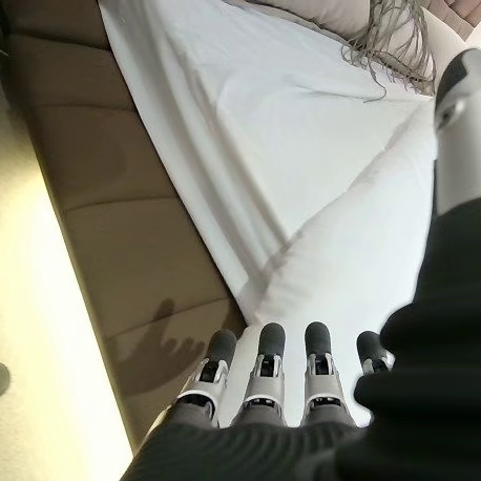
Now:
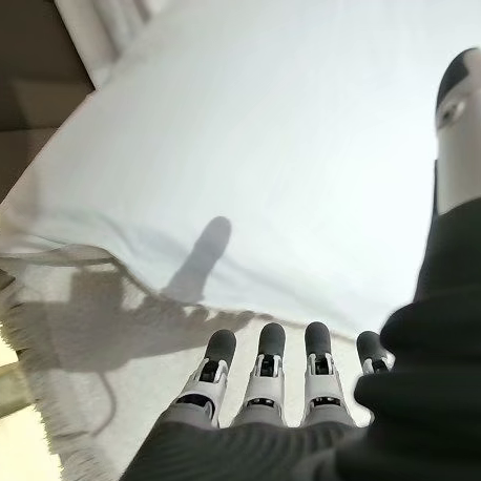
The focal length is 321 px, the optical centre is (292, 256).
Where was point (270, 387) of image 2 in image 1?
on the gripper
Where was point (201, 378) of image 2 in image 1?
on the gripper
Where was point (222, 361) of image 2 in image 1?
on the gripper
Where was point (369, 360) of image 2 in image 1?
on the gripper
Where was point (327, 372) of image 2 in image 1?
on the gripper
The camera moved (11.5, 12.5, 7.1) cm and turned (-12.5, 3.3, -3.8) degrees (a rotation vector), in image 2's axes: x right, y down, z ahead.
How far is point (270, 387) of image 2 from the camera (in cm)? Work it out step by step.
Same point in image 1: it moves with the camera, so can't triangulate
Depth by eye ≈ 11.2 cm
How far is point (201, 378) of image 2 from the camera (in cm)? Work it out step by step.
Same point in image 1: it moves with the camera, so can't triangulate
Depth by eye ≈ 11.5 cm
